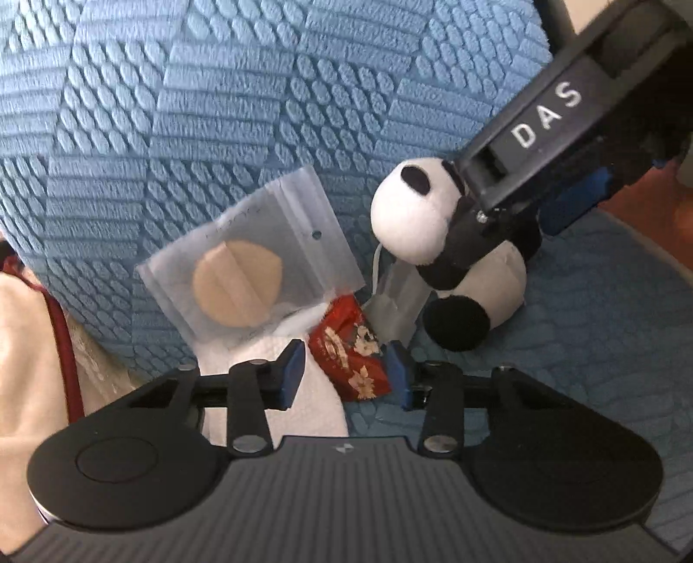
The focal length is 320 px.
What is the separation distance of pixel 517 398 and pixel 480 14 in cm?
17.8

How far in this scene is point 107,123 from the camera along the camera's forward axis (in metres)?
0.11

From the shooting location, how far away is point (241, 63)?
0.12m

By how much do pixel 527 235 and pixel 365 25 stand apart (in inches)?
5.33

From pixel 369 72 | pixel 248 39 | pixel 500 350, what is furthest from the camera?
pixel 500 350

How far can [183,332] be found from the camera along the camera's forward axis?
0.17 metres

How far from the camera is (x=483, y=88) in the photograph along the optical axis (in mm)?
146

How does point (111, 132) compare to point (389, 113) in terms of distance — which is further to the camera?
point (389, 113)

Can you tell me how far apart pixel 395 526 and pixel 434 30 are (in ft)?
0.61

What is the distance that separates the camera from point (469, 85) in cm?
14.5

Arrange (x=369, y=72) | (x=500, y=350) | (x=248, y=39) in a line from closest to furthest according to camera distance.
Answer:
(x=248, y=39), (x=369, y=72), (x=500, y=350)

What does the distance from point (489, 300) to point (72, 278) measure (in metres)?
0.23

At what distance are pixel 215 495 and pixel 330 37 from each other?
0.550 ft

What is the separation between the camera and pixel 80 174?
0.377 feet

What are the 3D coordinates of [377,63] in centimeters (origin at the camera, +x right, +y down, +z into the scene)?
(1.4, -10.2, 13.4)

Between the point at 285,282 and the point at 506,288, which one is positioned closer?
the point at 506,288

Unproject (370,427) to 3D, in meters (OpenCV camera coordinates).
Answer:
(0.012, 0.087, 0.166)

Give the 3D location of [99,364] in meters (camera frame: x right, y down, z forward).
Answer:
(-0.166, 0.062, 0.162)

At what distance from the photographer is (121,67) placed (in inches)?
3.86

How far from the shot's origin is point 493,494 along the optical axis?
4.2cm

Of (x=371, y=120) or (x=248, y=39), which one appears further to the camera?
(x=371, y=120)

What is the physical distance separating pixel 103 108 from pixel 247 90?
0.07 meters

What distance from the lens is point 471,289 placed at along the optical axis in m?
0.14
